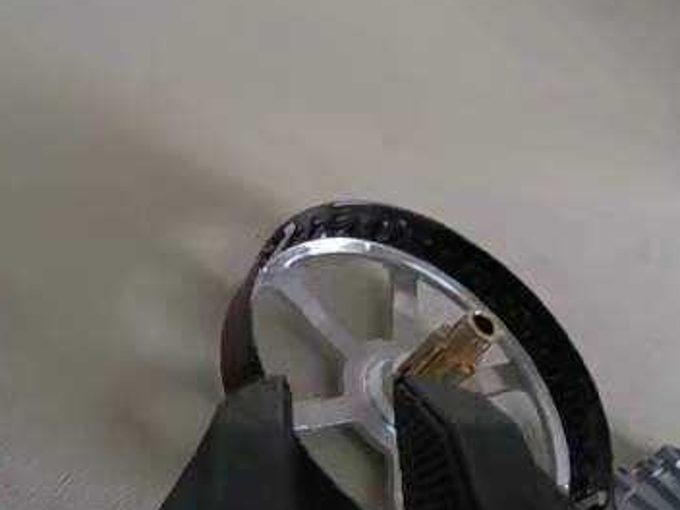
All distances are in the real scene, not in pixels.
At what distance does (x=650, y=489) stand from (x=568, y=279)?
3.02 inches

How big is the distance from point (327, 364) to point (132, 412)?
0.050 metres

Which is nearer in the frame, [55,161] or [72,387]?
[72,387]

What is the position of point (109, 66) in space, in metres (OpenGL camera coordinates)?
(-0.059, 0.048, -0.194)

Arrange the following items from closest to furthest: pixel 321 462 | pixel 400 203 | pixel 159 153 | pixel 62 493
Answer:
1. pixel 62 493
2. pixel 321 462
3. pixel 159 153
4. pixel 400 203

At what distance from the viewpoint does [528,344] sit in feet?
0.636

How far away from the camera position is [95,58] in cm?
19.4

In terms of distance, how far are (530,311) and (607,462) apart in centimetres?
4.1

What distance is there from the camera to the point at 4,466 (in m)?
0.115

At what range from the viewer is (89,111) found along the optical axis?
180mm

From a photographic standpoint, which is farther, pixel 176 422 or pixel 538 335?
pixel 538 335

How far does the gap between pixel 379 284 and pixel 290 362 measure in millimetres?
37

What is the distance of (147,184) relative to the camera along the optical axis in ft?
0.572

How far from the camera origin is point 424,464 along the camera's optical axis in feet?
0.269

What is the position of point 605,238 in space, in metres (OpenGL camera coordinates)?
(0.087, 0.005, -0.266)

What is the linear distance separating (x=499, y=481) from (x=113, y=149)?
0.437 ft

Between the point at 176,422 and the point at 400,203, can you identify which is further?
the point at 400,203

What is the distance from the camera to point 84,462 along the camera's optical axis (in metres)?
0.123

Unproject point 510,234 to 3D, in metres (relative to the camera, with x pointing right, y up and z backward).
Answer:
(0.051, 0.005, -0.240)

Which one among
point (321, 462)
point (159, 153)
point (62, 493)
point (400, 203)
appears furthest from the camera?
point (400, 203)

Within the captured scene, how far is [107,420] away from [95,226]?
4.6cm

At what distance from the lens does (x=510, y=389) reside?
187mm

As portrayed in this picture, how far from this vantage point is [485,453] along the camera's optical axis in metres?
0.074
